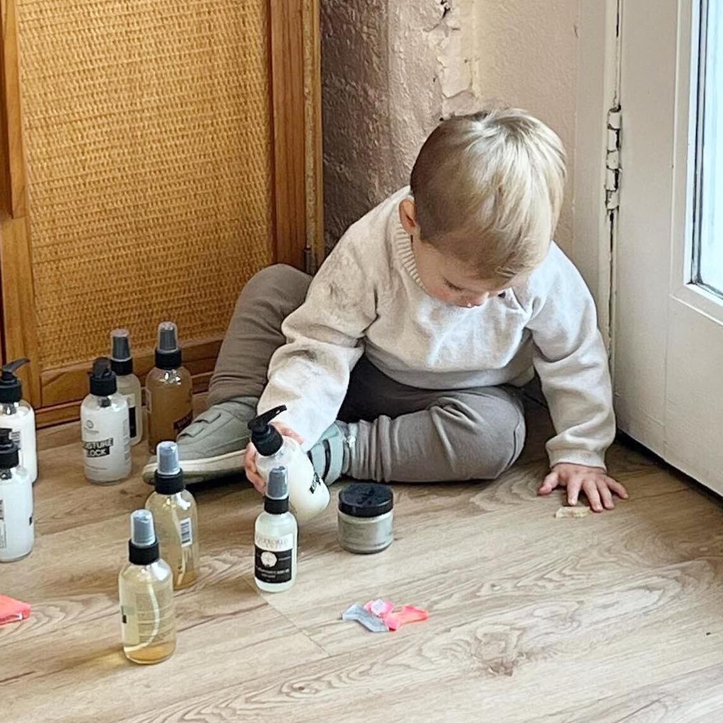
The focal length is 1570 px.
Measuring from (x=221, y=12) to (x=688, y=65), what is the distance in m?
0.66

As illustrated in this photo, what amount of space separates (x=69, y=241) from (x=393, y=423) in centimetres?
52

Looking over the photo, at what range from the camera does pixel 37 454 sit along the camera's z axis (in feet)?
7.14

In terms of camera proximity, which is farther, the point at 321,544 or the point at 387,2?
the point at 387,2

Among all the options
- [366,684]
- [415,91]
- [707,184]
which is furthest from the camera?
[415,91]

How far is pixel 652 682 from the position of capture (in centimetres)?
166

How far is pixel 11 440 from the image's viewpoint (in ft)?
6.14

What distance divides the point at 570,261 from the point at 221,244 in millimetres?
519

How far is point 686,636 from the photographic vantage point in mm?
1742

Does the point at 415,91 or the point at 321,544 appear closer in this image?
the point at 321,544

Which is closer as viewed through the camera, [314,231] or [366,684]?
[366,684]

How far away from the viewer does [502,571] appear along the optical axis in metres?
1.87

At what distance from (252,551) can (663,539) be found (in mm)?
505

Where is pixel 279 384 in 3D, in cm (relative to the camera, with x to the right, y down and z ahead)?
(-11, 3, 201)

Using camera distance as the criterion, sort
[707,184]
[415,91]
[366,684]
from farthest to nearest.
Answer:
[415,91] > [707,184] > [366,684]

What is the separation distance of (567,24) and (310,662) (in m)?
0.94

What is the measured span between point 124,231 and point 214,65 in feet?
0.87

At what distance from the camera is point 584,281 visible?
7.09 ft

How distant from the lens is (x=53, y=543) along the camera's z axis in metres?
1.93

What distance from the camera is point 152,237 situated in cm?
225

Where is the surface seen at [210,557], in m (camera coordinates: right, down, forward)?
(-0.18, 0.24, 1.90)

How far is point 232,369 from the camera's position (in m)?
2.17

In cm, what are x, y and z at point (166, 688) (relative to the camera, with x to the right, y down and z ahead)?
(-20, 34, 164)
